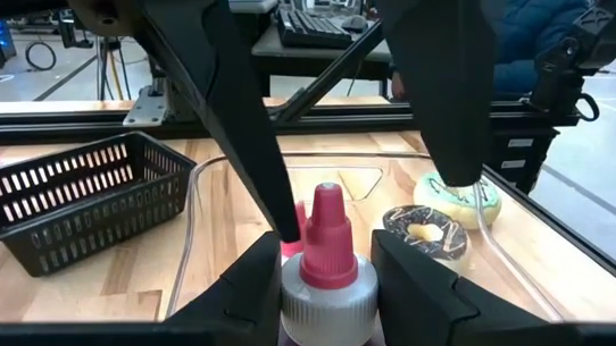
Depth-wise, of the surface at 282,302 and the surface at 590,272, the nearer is the surface at 282,302.
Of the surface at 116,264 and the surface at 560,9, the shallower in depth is the surface at 116,264.
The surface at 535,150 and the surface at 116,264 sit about 0.65 m from each other.
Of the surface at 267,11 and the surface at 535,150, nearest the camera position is the surface at 535,150.
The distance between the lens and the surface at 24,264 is 0.25 m.
